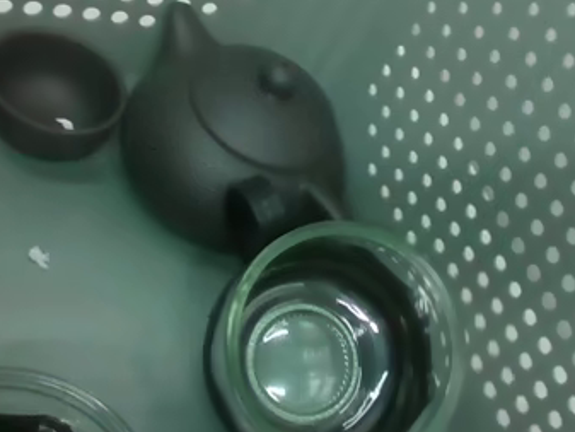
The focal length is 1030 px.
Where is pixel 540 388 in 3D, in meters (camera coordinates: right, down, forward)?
(0.074, 0.050, 0.300)

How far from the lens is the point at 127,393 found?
12.56 inches

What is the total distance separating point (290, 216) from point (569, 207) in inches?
3.43

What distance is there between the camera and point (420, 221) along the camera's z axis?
13.17 inches

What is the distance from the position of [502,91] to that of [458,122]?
0.065 ft

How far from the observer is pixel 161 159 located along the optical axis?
334mm

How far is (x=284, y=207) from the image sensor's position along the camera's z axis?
32.8cm

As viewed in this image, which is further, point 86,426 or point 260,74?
point 260,74

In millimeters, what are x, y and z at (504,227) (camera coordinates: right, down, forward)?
(64, 4, 307)

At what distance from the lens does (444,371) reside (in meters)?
0.313

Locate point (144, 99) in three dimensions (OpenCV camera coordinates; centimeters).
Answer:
(-4.7, -3.8, 34.4)

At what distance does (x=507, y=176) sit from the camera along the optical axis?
0.997 feet

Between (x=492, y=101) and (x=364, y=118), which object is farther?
(x=364, y=118)

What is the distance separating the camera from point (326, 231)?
0.312 m

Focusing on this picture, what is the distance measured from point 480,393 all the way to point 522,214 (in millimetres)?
60

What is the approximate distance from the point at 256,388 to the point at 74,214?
0.091m

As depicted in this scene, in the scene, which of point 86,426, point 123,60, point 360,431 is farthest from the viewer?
point 123,60

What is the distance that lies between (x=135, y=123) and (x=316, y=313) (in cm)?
8.6

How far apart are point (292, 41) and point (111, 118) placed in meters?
0.070

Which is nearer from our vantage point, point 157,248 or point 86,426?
point 86,426

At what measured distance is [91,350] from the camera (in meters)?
0.323

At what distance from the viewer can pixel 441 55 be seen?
32.4 cm

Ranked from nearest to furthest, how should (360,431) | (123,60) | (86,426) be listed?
(86,426)
(360,431)
(123,60)
